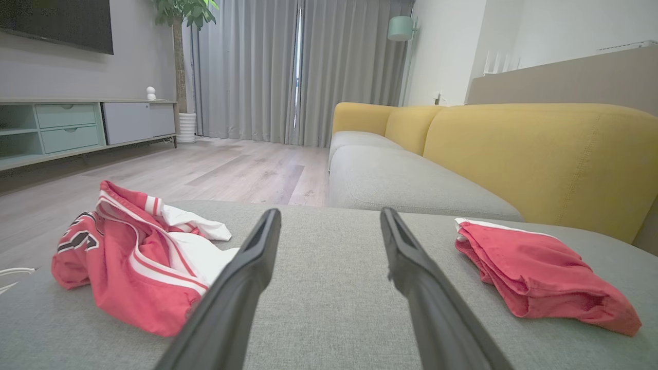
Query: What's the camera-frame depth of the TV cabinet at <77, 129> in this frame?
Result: 1.61 metres
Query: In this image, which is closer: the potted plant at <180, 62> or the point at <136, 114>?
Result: the point at <136, 114>
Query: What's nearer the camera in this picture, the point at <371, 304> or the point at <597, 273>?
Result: the point at <371, 304>
